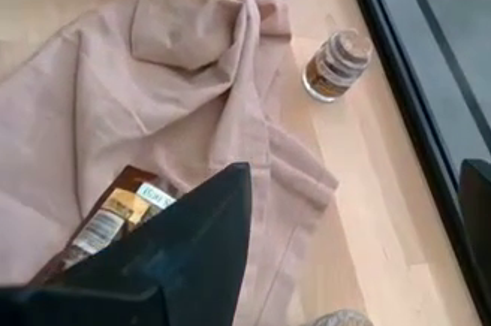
The lateral shift required before the jaws line up with the beige-pink cloth located at (144, 93) is twelve centimetres to the left.
From where the picture was taken, the beige-pink cloth located at (144, 93) is about thirty-three centimetres away.
